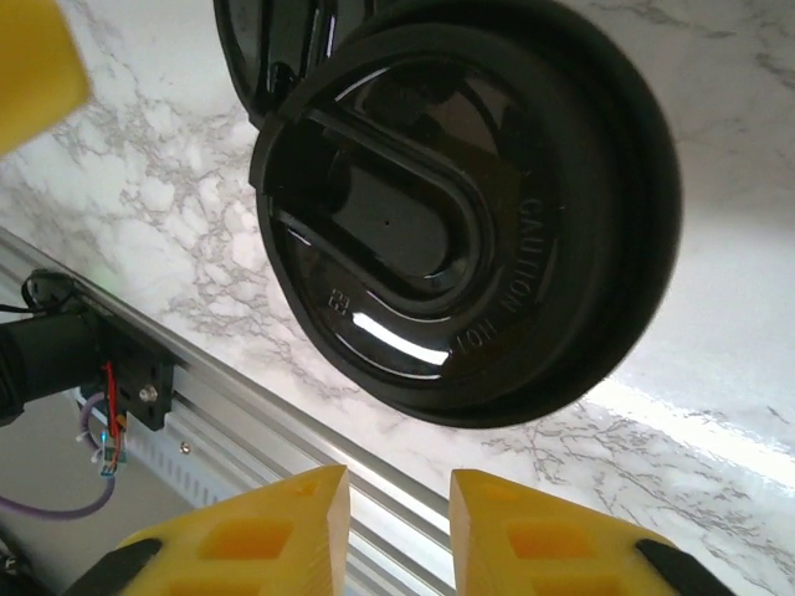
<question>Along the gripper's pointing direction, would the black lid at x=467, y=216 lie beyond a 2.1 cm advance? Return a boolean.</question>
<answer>false</answer>
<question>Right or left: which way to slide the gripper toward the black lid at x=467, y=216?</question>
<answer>right</answer>
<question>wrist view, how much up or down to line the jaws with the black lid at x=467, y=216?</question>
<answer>up by 5.0 cm</answer>
